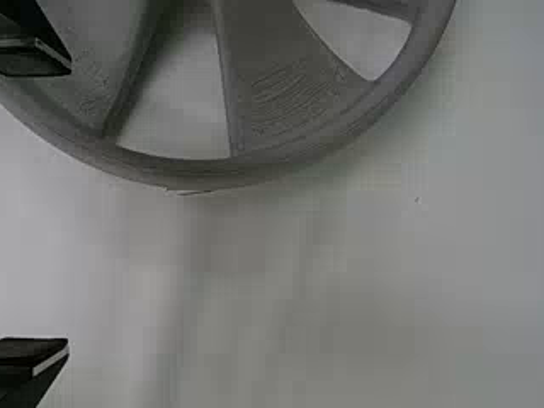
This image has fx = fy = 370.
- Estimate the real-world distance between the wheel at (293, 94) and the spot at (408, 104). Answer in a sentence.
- I get 3 inches.
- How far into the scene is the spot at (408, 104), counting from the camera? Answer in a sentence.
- It's roughly 10 inches from the lens.
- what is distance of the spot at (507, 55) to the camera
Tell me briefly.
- Looks like 10 inches.
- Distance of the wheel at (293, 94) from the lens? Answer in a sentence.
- The wheel at (293, 94) sits about 9 inches away.
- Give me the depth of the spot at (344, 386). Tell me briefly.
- Estimated at 10 inches.
